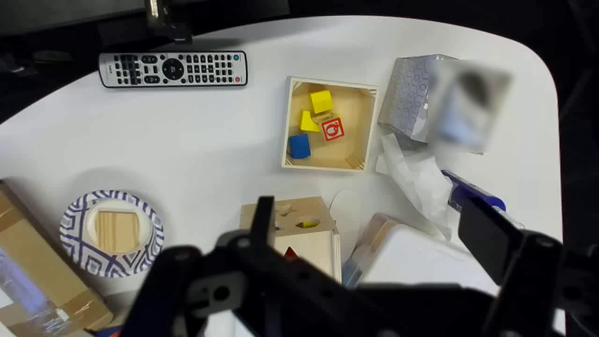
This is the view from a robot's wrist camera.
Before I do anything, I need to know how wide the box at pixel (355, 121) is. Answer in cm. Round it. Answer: 13 cm
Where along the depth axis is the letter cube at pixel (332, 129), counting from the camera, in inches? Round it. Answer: 20 in
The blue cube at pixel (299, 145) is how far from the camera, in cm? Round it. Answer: 54 cm
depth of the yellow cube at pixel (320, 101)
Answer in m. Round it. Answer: 0.50 m
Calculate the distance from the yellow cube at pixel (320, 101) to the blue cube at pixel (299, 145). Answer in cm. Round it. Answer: 8 cm
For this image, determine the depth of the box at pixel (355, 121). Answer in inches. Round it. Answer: 22 in
